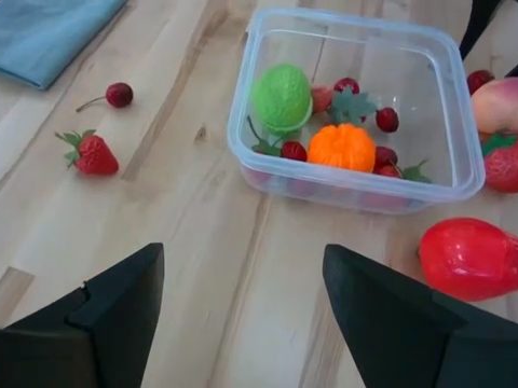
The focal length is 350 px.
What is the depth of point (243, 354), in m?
0.23
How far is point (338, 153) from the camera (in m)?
0.27
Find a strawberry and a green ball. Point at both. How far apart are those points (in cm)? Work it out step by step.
Strawberry: pixel (90, 154), depth ≈ 27.7 cm
Green ball: pixel (281, 97), depth ≈ 28.2 cm
Gap in the image plane ≈ 15.9 cm
Depth gap = 28.2 - 27.7 = 0.5 cm
Straight-line distance = sqrt(gap in the image plane^2 + depth gap^2) = sqrt(15.9^2 + 0.5^2) = 15.9 cm
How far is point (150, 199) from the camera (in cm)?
28.7
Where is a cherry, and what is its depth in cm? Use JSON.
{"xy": [117, 96], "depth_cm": 32.3}
